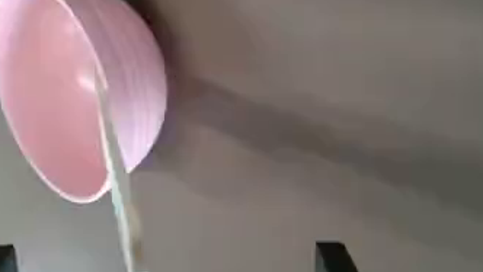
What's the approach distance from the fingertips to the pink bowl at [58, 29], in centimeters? It's 17.7 cm.
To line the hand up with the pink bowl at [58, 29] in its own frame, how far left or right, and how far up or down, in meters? Shift 0.074 m left and 0.048 m up.
